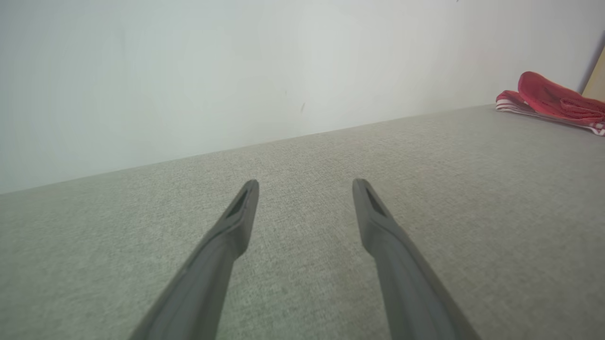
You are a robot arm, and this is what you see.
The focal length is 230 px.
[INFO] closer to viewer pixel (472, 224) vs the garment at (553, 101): pixel (472, 224)
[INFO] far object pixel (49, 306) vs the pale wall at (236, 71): the pale wall at (236, 71)
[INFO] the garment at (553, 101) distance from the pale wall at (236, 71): 49.0 centimetres
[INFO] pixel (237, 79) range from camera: 39.0 centimetres
